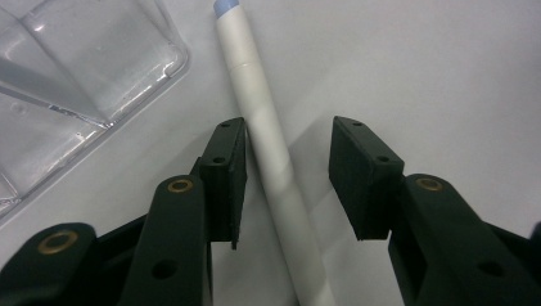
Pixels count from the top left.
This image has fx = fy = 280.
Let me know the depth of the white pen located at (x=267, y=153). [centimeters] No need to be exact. Roughly 10 cm.
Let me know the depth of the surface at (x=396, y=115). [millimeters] Maybe 113 mm.
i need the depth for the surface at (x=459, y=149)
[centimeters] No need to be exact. It's 11 cm away.
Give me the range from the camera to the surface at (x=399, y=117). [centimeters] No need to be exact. It's about 11 cm away.
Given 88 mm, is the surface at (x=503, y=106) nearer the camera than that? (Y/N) N
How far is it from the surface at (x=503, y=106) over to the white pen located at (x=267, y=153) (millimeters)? approx 100 mm
